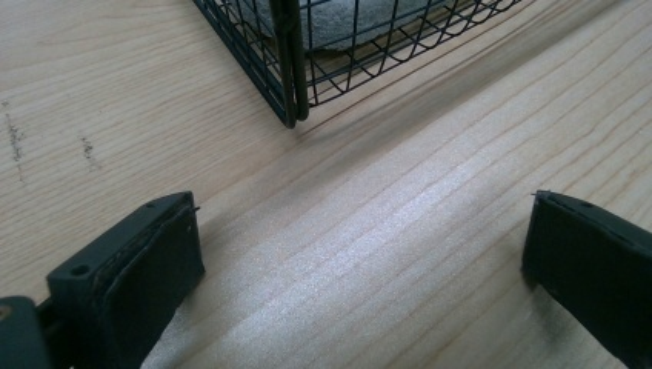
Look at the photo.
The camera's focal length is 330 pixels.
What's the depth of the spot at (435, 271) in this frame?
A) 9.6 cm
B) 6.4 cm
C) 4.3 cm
A

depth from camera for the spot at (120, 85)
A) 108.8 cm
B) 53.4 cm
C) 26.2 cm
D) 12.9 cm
D

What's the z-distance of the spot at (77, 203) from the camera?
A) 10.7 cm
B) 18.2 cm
A

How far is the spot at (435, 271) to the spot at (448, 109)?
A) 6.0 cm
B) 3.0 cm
A

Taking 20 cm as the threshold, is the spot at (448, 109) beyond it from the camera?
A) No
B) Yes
A

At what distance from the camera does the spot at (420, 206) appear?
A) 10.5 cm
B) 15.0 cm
A

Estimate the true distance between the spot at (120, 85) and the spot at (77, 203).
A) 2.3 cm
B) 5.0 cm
B

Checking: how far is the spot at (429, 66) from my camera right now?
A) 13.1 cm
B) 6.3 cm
A

